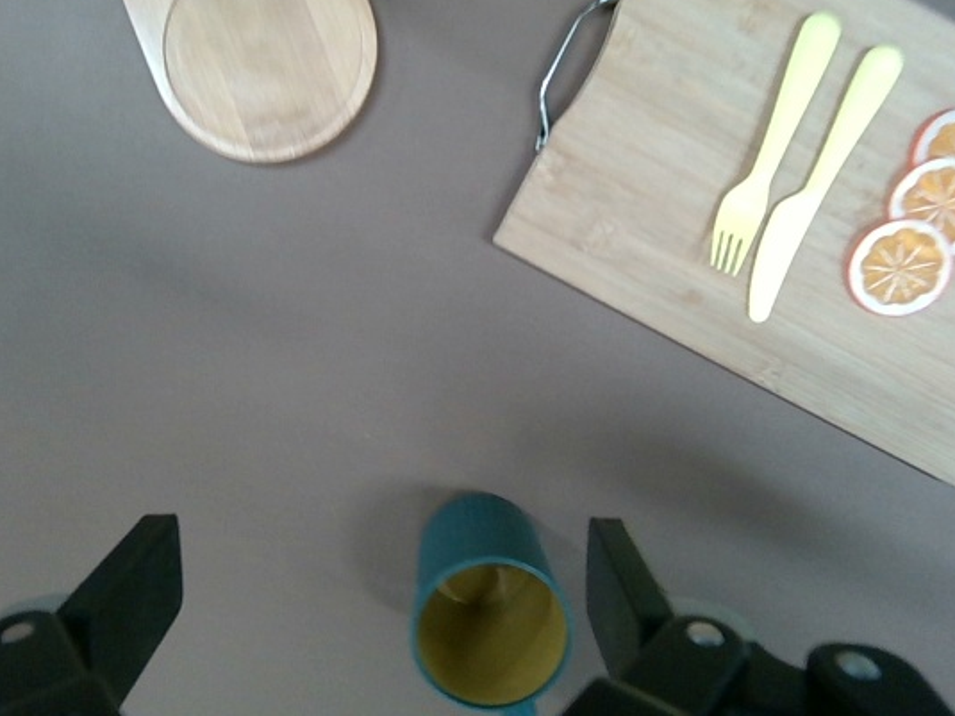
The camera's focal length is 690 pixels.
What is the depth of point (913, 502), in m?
0.44
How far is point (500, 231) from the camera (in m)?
0.41
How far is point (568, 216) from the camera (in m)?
0.41
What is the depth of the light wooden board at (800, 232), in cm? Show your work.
Real span ≈ 23.9 cm
Opposite edges: (729, 367), (922, 6)
Span in the image = sqrt((922 - 729)^2 + (367 - 6)^2) = 409 px
Distance from the camera = focal length * real span / span in the image = 690 * 23.9 / 409 = 40.3 cm
